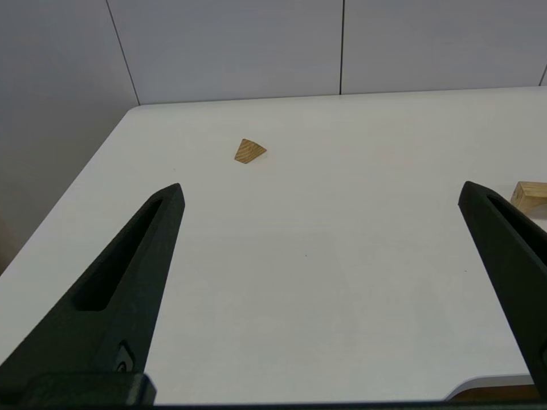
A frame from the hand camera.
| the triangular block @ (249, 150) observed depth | 0.54 m |
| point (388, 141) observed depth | 0.56 m |
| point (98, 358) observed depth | 0.07 m |
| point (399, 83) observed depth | 0.70 m |
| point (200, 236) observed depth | 0.43 m |
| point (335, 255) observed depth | 0.38 m |
